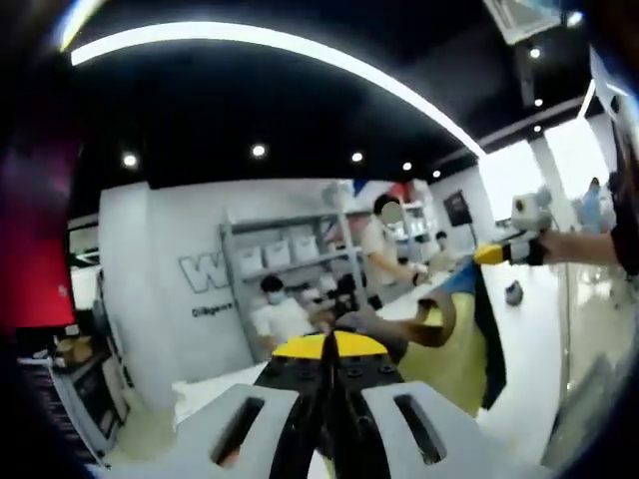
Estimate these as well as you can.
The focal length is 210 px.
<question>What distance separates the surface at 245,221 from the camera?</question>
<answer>218.8 cm</answer>
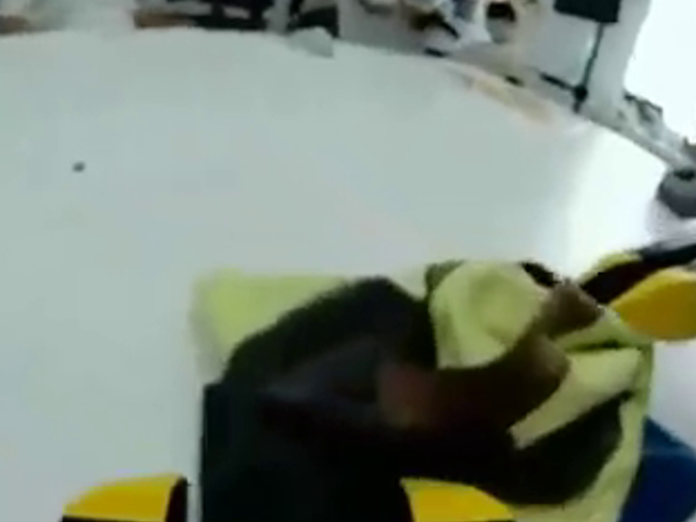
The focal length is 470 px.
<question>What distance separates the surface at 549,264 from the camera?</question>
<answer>35.1 cm</answer>
